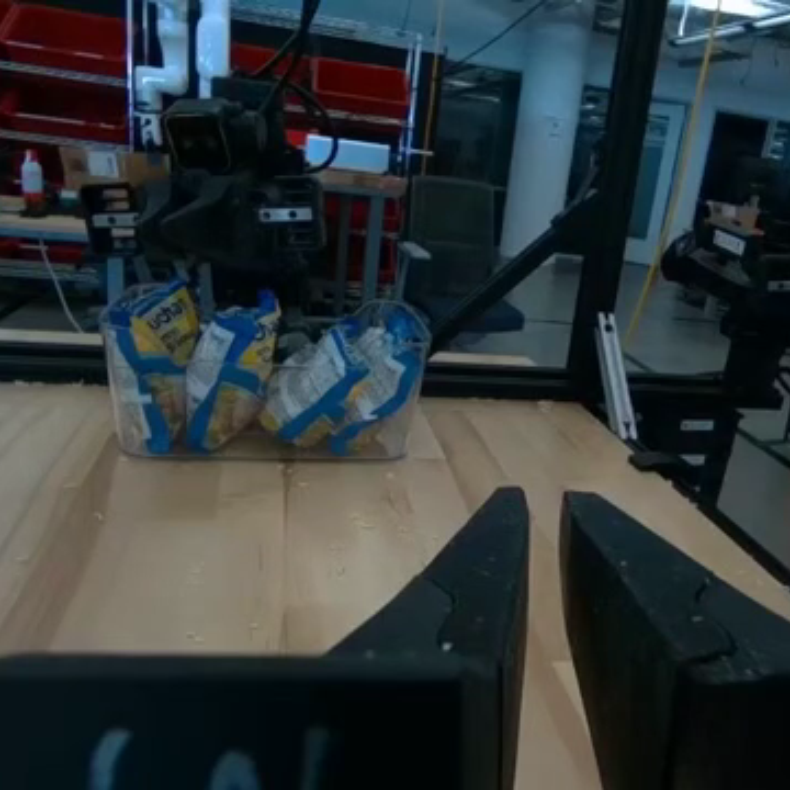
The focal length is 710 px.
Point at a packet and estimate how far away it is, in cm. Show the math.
Pixel: (233, 358)
Opposite edges: (192, 360), (269, 379)
Size in the image = sqrt((269 - 192)^2 + (379 - 360)^2) = 79 px
Actual size ≈ 5.8 cm
Depth = focal length * actual size / size in the image = 710 * 5.8 / 79 = 52.1 cm
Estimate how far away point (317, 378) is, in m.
0.58
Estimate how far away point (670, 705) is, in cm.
6.2
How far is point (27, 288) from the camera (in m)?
3.64
